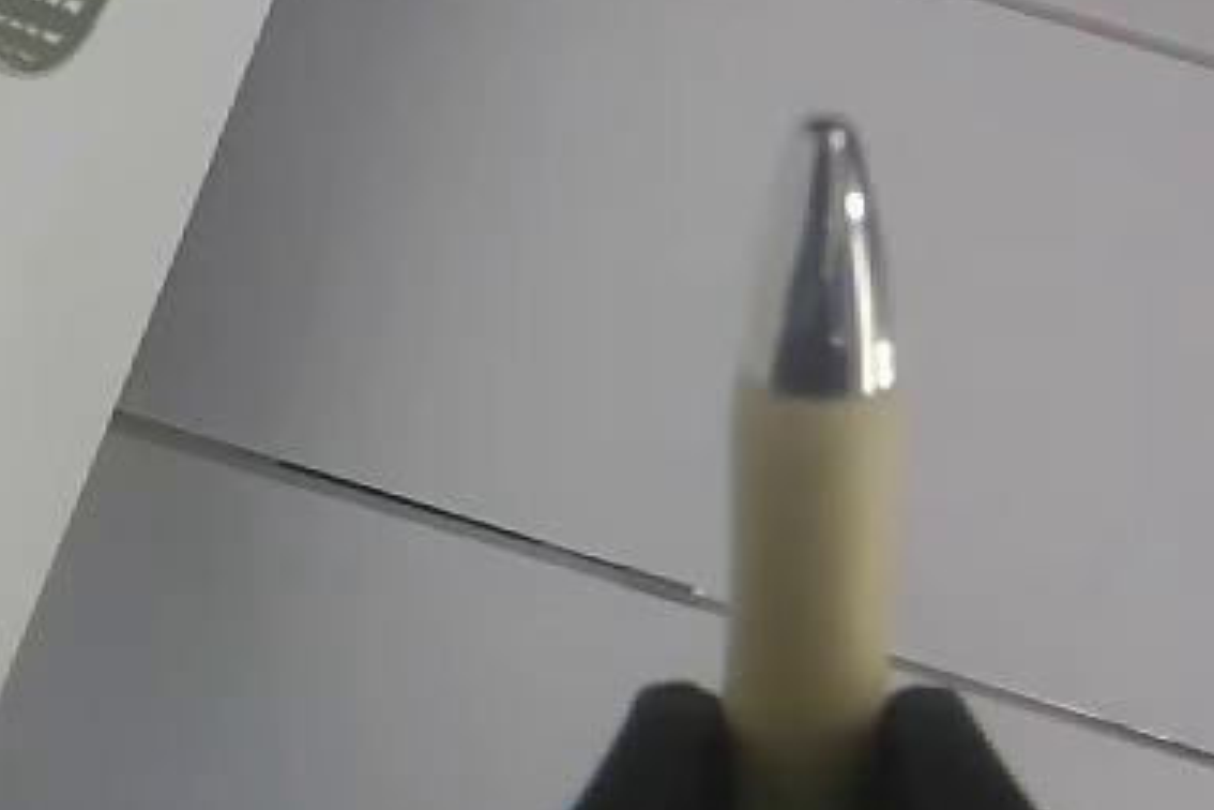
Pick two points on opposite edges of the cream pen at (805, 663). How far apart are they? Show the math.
Physical span ~ 1.1 cm
Edges: (726, 662), (887, 666)
Span in pixels = sqrt((887 - 726)**2 + (666 - 662)**2) = 161 px
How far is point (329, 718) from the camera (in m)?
0.942
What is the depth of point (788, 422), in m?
0.095
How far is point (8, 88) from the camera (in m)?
0.609
